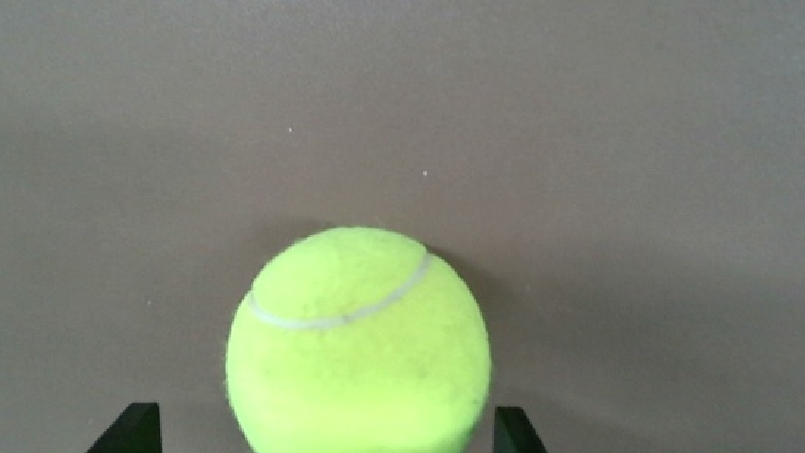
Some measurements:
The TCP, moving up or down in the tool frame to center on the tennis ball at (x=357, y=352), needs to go 1.1 inches up.
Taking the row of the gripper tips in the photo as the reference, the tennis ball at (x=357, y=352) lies above it.
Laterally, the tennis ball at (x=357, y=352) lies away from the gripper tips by 0.3 inches to the right.
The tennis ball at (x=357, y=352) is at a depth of 5.6 inches.
